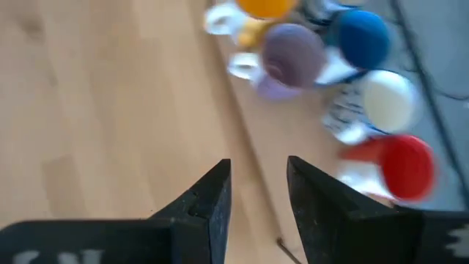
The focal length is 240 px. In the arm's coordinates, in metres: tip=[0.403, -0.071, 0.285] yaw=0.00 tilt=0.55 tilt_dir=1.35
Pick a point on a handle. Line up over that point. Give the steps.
Handle: pixel (245, 62)
Going straight down, the gripper lands at: (218, 173)
Error right in the picture ≈ 0.024 m
Error up in the picture ≈ 0.137 m
Picture right, in the arm's axes = (cos(yaw), sin(yaw)) = (cos(0.00), sin(0.00)) = (1.000, 0.000)
Picture up, in the arm's axes = (-sin(yaw), cos(yaw)) = (0.000, 1.000)
Move = error right × picture right + error up × picture up = 0.024 × (1.000, 0.000) + 0.137 × (0.000, 1.000) = (0.024, 0.137) m
New position = tip + move = (0.403, -0.071) + (0.024, 0.137) = (0.427, 0.066) m
Distance to move = √(0.024² + 0.137²) = 0.139 m
Lined up before moving (within 0.02 m)? 0.139 ≥ 0.02, so no
